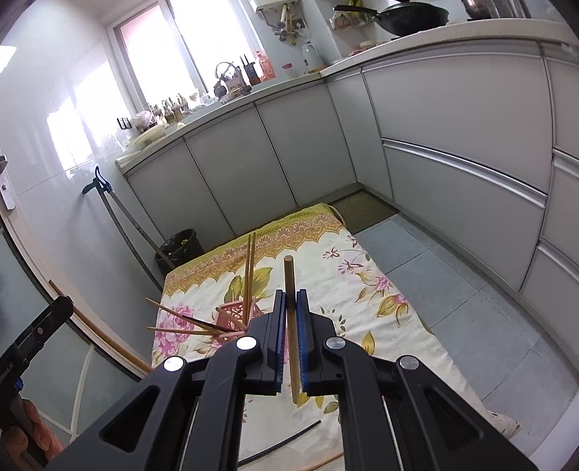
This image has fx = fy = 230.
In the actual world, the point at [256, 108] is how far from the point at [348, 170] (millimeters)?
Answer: 646
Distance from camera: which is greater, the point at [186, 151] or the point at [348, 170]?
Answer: point at [348, 170]
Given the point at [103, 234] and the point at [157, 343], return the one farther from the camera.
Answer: point at [103, 234]
